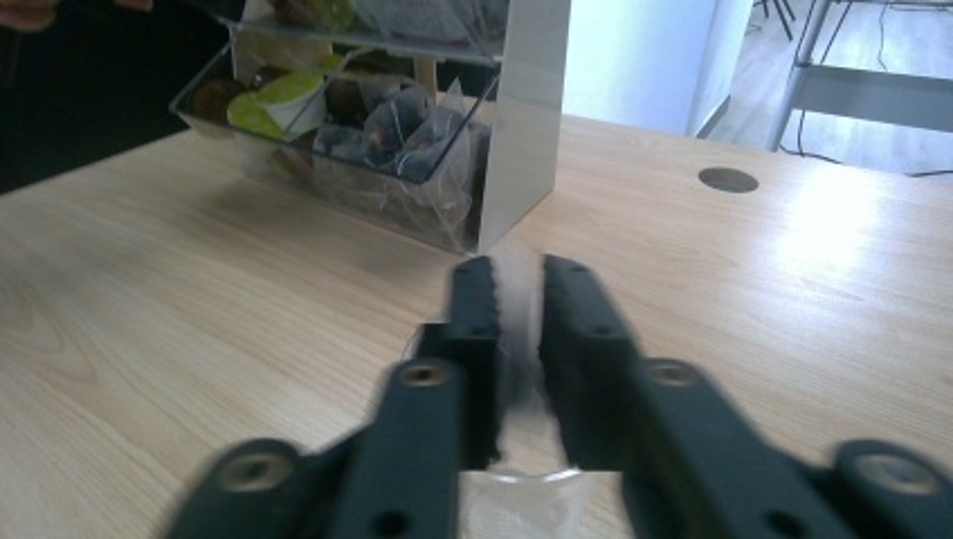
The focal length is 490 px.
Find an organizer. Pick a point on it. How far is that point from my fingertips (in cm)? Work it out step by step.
Where the fingertips would meet: at (514, 297), depth ≈ 11.2 cm
Organizer: at (450, 185), depth ≈ 30.1 cm
Ahead = object depth - fingertip depth = 30.1 - 11.2 = 18.9 cm
Right of the fingertips ≈ -2.4 cm
Down from the fingertips ≈ -5.8 cm
Straight-line distance = sqrt(ahead^2 + right^2 + down^2) = sqrt(18.9^2 + (-2.4)^2 + (-5.8)^2) = 19.9 cm
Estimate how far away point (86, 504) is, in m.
0.207
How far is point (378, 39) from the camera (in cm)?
32.6
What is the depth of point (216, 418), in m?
0.241
